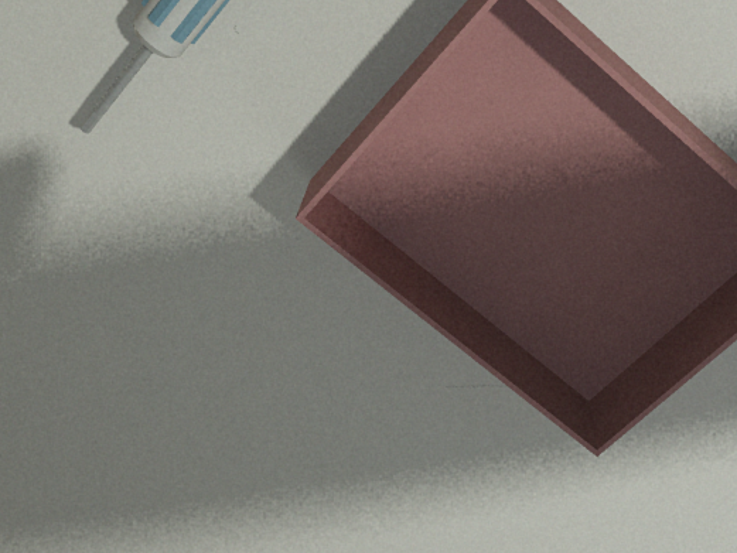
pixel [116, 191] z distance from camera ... 44.9 centimeters
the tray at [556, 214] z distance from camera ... 43.3 centimeters
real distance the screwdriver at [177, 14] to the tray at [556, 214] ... 16.2 centimeters
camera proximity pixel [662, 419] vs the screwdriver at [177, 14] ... the screwdriver at [177, 14]
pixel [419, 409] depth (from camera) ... 48.1 centimeters
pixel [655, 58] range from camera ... 40.6 centimeters
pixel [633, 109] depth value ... 41.2 centimeters
